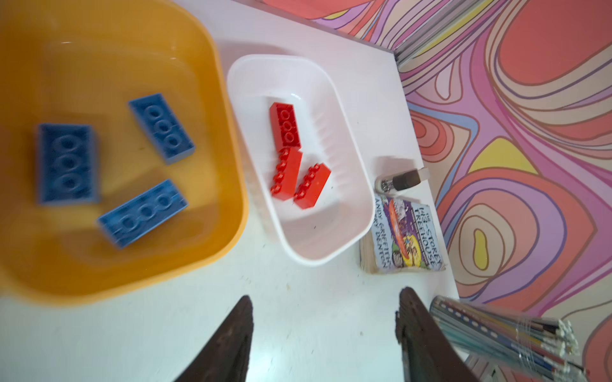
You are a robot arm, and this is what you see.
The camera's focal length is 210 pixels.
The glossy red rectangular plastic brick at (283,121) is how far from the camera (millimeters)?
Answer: 312mm.
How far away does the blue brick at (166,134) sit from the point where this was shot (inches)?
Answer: 8.8in.
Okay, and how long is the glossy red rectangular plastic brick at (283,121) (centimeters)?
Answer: 6.1cm.
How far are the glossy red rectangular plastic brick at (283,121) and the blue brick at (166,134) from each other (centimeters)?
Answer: 14.8cm.
